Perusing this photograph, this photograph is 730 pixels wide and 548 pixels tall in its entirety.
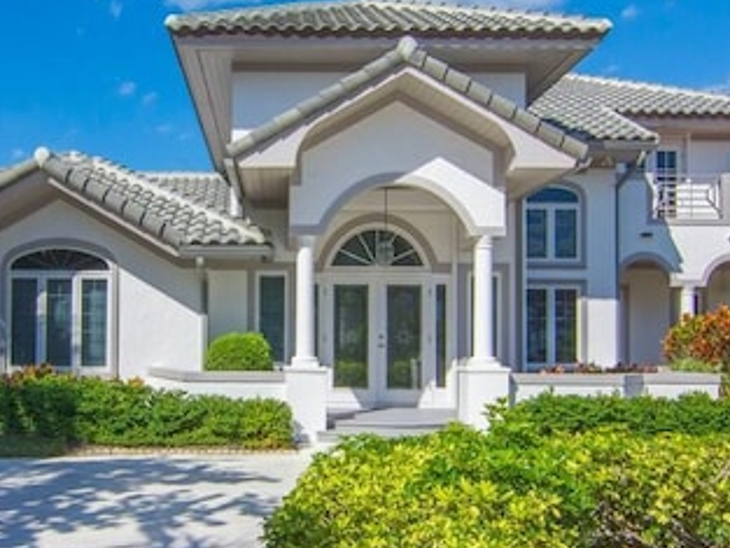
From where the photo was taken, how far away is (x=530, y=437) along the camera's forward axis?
7.51 meters

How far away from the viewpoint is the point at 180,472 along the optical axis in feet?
36.2

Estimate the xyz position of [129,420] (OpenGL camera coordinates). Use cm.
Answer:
(-403, -251, -1325)

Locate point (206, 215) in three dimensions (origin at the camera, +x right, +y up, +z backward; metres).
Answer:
(-3.46, 1.26, -17.19)

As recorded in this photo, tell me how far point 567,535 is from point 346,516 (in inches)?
61.5

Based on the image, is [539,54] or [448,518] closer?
[448,518]

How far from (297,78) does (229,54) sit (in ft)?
5.07

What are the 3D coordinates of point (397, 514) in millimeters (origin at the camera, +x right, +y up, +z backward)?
(175, -1355, -4513)

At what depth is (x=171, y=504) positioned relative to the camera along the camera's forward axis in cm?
902

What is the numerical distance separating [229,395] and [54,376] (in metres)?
3.58

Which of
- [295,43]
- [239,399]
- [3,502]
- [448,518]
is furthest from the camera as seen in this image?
[295,43]

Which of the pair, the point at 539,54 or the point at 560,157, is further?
the point at 539,54

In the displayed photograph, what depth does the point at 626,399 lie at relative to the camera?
1181 centimetres

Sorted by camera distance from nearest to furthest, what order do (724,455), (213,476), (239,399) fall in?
(724,455), (213,476), (239,399)

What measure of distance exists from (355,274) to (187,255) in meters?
3.59

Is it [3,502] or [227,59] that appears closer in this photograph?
[3,502]

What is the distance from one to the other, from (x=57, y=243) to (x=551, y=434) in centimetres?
1175

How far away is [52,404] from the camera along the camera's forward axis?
522 inches

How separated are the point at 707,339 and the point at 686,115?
926 centimetres

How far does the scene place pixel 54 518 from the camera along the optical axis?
26.8ft

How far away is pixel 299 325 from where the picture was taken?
46.1 feet

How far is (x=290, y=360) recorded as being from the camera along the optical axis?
15.5 m

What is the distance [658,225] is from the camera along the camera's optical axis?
23016mm
